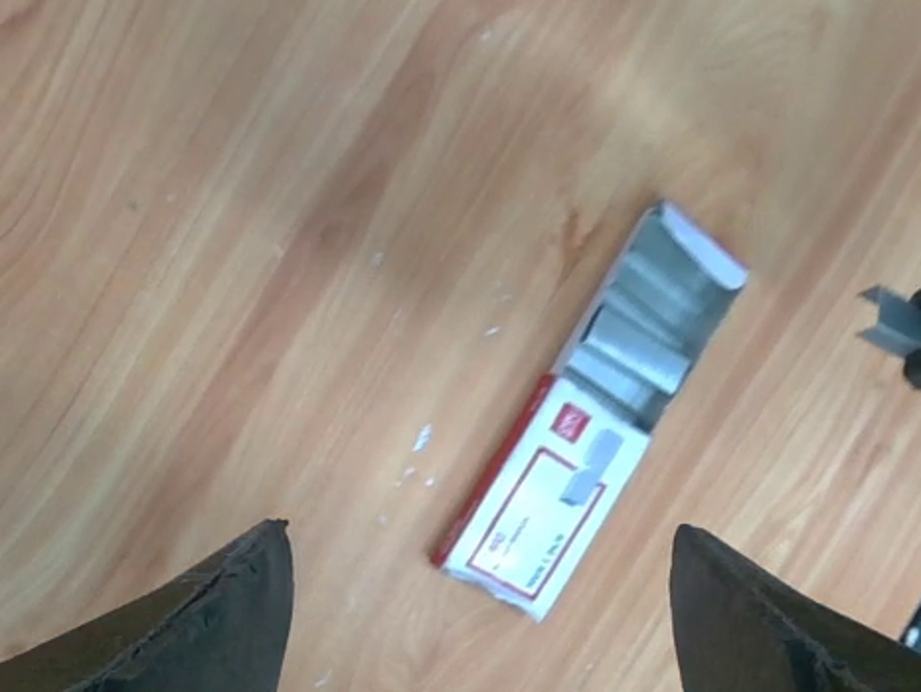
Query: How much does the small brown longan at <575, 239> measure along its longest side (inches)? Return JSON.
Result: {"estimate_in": null}
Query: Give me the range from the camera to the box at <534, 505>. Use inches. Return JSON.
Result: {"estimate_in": 10.2}
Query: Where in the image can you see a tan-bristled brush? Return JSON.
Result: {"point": null}
